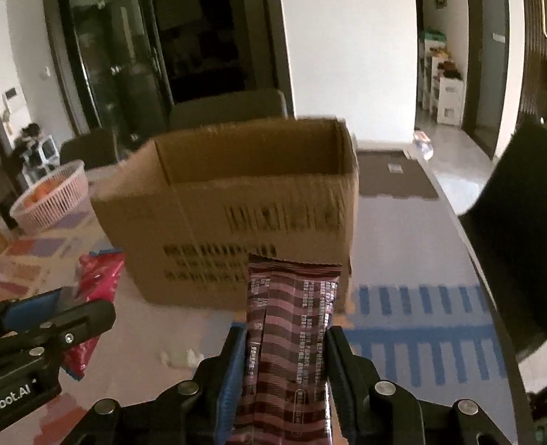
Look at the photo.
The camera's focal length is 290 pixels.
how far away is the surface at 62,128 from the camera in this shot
1.6 m or so.

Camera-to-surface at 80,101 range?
Roughly 1.6 m.

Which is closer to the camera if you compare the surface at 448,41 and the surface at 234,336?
The closer one is the surface at 234,336.

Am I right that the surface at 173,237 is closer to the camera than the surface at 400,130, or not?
Yep

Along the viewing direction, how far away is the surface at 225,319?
Estimated at 0.3 m.

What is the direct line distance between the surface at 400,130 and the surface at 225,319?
approx 1.3 m

